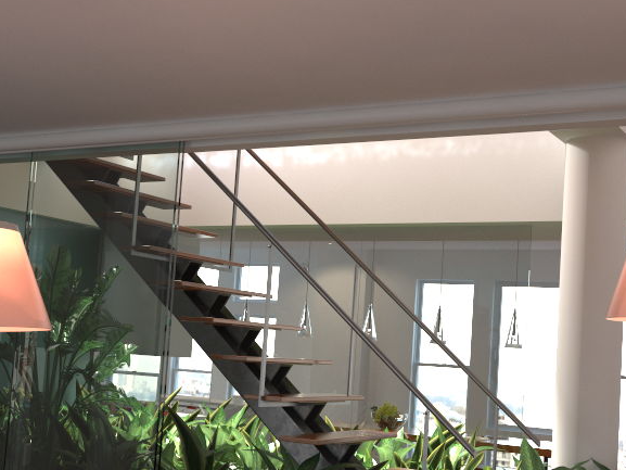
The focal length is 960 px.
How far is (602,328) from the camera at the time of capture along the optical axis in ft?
15.6

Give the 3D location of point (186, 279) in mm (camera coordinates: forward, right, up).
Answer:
(5060, -664, -234)

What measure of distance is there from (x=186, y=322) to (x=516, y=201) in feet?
7.49

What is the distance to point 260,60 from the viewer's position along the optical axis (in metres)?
3.25

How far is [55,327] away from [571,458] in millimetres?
2588

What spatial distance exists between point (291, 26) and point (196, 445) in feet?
8.23

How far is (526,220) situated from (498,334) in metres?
0.74

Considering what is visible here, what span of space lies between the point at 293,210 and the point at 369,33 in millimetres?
3890

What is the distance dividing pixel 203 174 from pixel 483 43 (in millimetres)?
4496

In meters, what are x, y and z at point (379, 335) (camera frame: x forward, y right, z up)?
(6.44, 0.45, -0.68)

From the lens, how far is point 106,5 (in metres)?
2.84

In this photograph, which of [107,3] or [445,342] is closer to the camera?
[107,3]

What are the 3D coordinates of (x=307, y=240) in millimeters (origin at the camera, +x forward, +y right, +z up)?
(6836, -37, -40)

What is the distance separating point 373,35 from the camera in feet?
9.57

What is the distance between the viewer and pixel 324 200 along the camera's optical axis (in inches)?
261

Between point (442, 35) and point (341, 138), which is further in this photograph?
point (341, 138)

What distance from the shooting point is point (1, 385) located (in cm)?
470

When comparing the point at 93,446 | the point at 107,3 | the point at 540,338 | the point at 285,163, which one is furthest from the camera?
the point at 540,338

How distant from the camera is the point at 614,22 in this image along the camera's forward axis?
2.66 meters

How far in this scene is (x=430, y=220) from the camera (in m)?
6.20

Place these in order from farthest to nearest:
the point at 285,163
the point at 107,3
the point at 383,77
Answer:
the point at 285,163 → the point at 383,77 → the point at 107,3

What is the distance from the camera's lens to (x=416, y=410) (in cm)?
622

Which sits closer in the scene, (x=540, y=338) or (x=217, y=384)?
(x=217, y=384)
